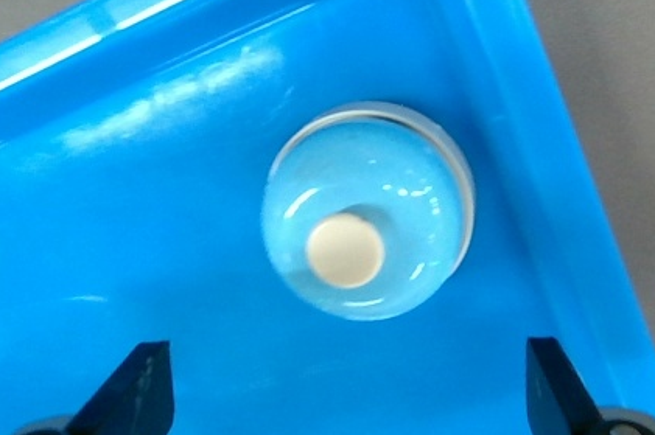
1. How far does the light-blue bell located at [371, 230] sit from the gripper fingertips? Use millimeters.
37 mm.
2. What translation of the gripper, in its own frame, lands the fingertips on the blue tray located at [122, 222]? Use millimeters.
Left 83 mm / up 22 mm / forward 52 mm.
